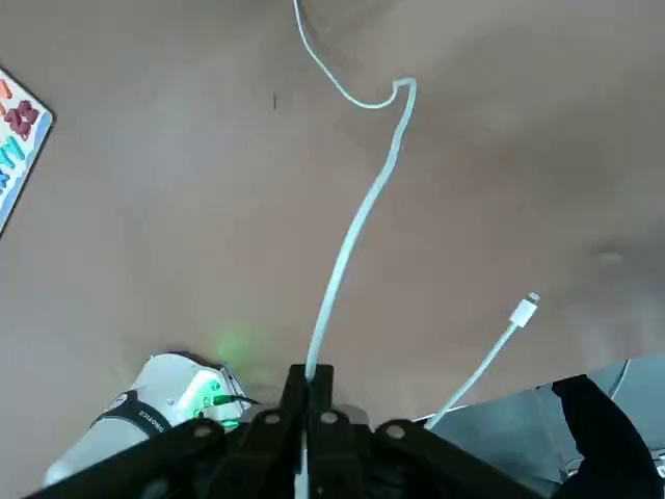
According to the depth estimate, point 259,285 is 610 millimetres from the camera.
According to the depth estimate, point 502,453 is 1425 millimetres from the camera.
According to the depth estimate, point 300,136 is 529 millimetres from the camera.
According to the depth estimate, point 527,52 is 452 millimetres from the camera.
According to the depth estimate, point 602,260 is 506 millimetres from the camera.
